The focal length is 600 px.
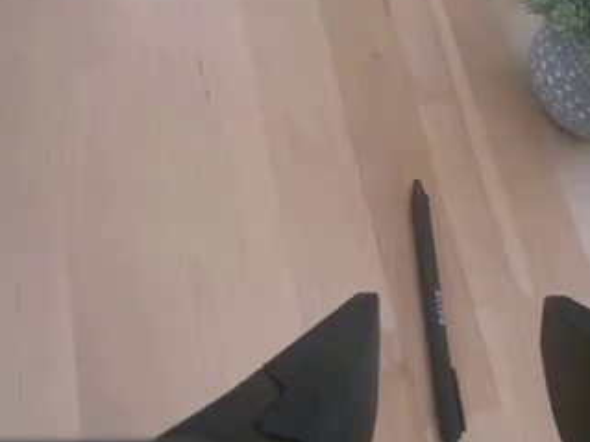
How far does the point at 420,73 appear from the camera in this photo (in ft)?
1.201

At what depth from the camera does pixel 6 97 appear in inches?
11.25

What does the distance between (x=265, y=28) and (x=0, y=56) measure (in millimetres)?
128

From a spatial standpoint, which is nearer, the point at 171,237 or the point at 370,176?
the point at 171,237

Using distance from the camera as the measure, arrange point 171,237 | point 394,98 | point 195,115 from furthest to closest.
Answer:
point 394,98 > point 195,115 > point 171,237

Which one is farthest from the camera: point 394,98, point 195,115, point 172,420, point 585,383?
point 394,98

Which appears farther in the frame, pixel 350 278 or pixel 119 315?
pixel 350 278

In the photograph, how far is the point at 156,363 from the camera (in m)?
0.254

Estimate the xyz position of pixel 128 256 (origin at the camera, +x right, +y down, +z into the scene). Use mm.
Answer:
(-68, 15, 270)

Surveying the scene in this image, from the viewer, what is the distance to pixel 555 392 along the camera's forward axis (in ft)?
0.294

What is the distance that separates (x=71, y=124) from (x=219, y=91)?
7.1 cm

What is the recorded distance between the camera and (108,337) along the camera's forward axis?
254 millimetres

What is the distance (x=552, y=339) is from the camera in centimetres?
9.3

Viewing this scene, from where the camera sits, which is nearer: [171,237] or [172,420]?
[172,420]

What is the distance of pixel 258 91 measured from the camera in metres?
0.324

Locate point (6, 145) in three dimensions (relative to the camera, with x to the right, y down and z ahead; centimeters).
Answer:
(-11.8, -3.2, 27.7)

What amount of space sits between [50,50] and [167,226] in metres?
0.100

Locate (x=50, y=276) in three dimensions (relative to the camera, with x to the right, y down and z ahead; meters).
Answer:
(-0.094, 0.022, 0.258)

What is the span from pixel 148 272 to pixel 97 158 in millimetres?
58

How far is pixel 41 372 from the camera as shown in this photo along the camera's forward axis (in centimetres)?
24.3

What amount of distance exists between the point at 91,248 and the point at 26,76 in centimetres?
8.6

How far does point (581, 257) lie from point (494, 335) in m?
0.089

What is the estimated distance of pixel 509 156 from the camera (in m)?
0.359
